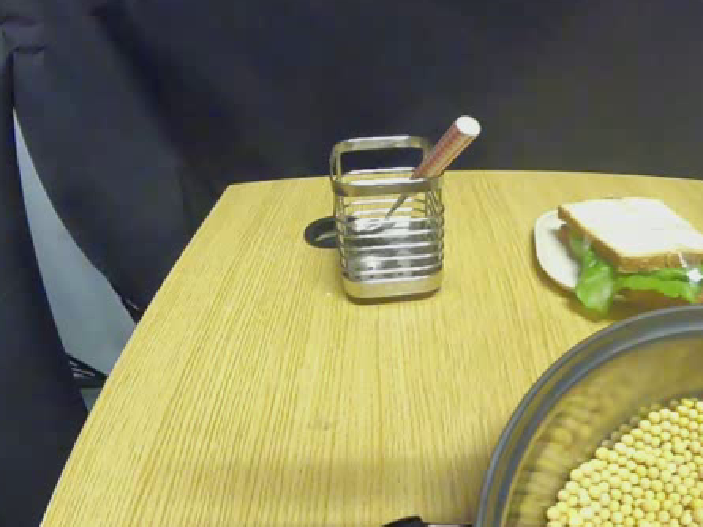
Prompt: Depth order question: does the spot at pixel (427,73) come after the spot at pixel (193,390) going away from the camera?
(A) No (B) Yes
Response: (B) Yes

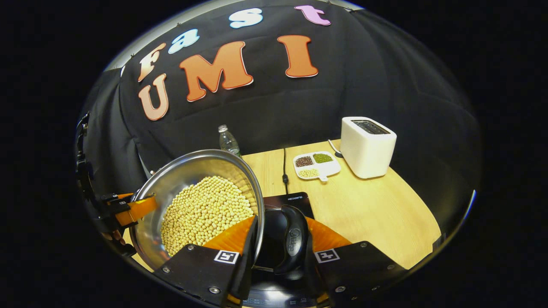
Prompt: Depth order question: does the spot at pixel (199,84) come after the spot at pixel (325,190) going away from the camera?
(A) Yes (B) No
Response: (A) Yes

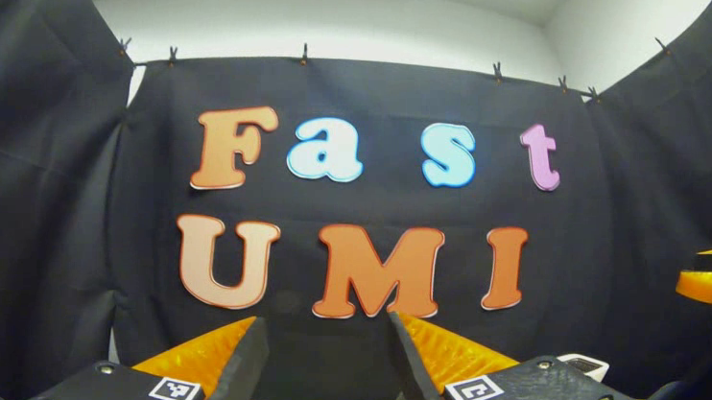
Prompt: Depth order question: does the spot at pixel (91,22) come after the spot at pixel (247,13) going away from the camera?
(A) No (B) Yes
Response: (A) No

